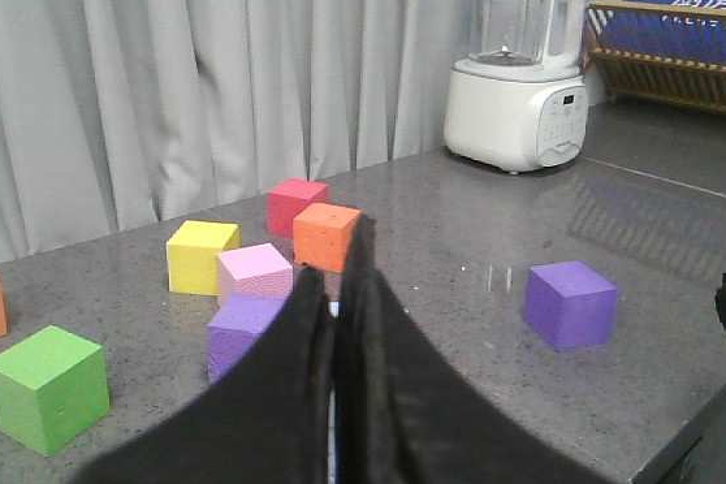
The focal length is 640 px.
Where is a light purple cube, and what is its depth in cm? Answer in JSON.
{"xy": [570, 301], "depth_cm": 60.3}
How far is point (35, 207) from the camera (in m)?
0.759
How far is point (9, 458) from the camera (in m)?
0.475
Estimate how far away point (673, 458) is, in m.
0.528
